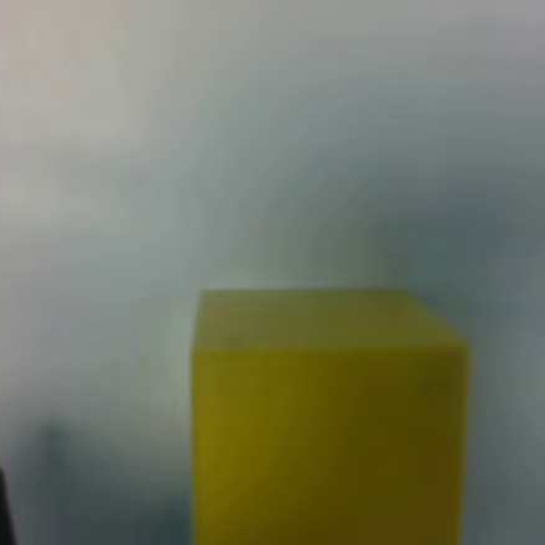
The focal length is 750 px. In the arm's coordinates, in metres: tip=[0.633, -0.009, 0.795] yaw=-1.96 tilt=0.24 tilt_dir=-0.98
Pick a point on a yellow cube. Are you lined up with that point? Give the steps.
Yellow cube: at (331, 393)
Where the gripper would land: (306, 486)
Error right in the picture ≈ 0.002 m
Error up in the picture ≈ 0.017 m
Picture right, in the arm's axes = (cos(yaw), sin(yaw)) = (cos(-1.96), sin(-1.96)) = (-0.379, -0.925)
Picture up, in the arm's axes = (-sin(yaw), cos(yaw)) = (0.925, -0.379)
Move = error right × picture right + error up × picture up = 0.002 × (-0.379, -0.925) + 0.017 × (0.925, -0.379) = (0.015, -0.008) m
Goal = tip + move = (0.633, -0.009) + (0.015, -0.008) = (0.648, -0.017) m
Length of the move = √(0.015² + (-0.008)²) = 0.017 m
Lined up (within 0.02 m)? 0.017 < 0.02, so yes
